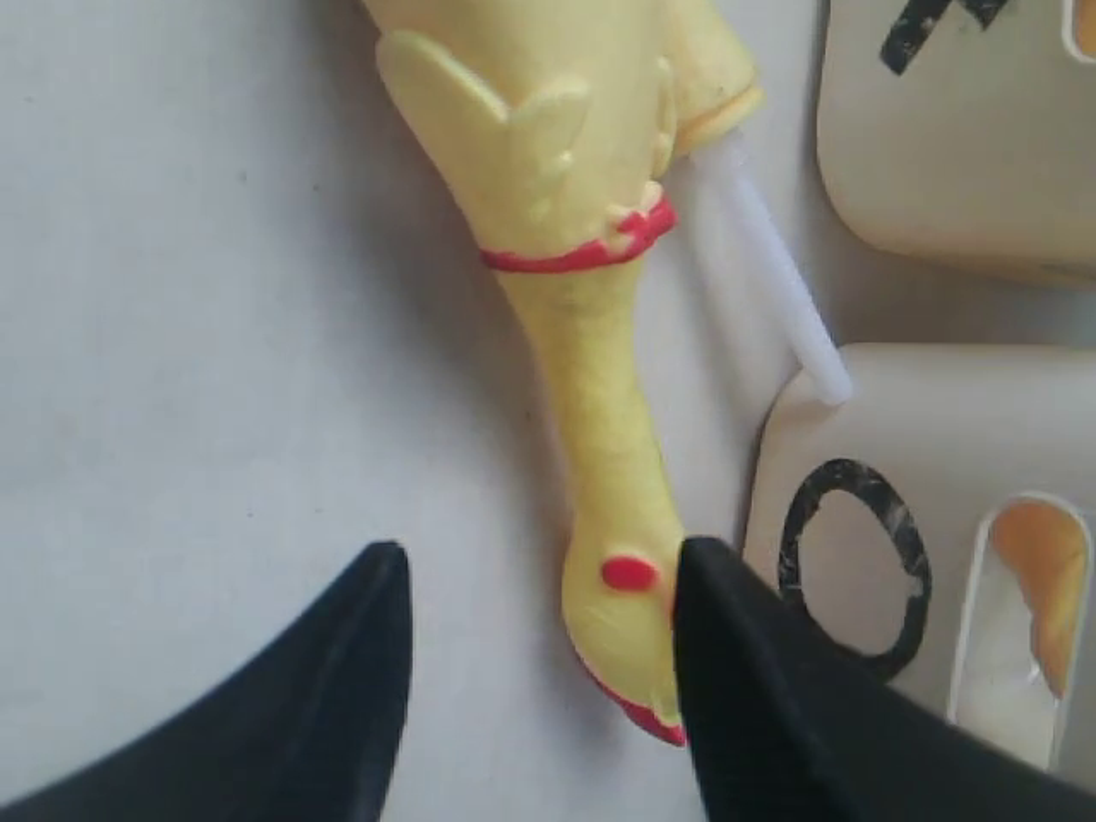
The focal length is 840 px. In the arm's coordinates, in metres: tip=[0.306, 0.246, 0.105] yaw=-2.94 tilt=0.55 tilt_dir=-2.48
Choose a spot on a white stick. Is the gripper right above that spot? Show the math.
White stick: at (721, 163)
Going straight down, the gripper lands at: (312, 439)
Error right in the picture ≈ 0.123 m
Error up in the picture ≈ 0.080 m
Picture right, in the arm's axes = (cos(yaw), sin(yaw)) = (cos(-2.94), sin(-2.94)) = (-0.980, -0.200)
Picture up, in the arm's axes = (-sin(yaw), cos(yaw)) = (0.200, -0.980)
Move = error right · picture right + error up · picture up = 0.123 · (-0.980, -0.200) + 0.080 · (0.200, -0.980) = (-0.105, -0.103) m
Target = tip + move = (0.306, 0.246) + (-0.105, -0.103) = (0.201, 0.143) m
Distance to move = √((-0.105)² + (-0.103)²) = 0.147 m
Lined up (within 0.02 m)? 0.147 ≥ 0.02, so no
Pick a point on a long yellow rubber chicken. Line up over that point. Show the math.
Long yellow rubber chicken: at (550, 110)
Going straight down, the gripper lands at: (312, 439)
Error right in the picture ≈ 0.033 m
Error up in the picture ≈ 0.079 m
Picture right, in the arm's axes = (cos(yaw), sin(yaw)) = (cos(-2.94), sin(-2.94)) = (-0.980, -0.200)
Picture up, in the arm's axes = (-sin(yaw), cos(yaw)) = (0.200, -0.980)
Move = error right · picture right + error up · picture up = 0.033 · (-0.980, -0.200) + 0.079 · (0.200, -0.980) = (-0.017, -0.084) m
Target = tip + move = (0.306, 0.246) + (-0.017, -0.084) = (0.289, 0.162) m
Distance to move = √((-0.017)² + (-0.084)²) = 0.086 m
Lined up to begin with (within 0.02 m)? 0.086 ≥ 0.02, so no
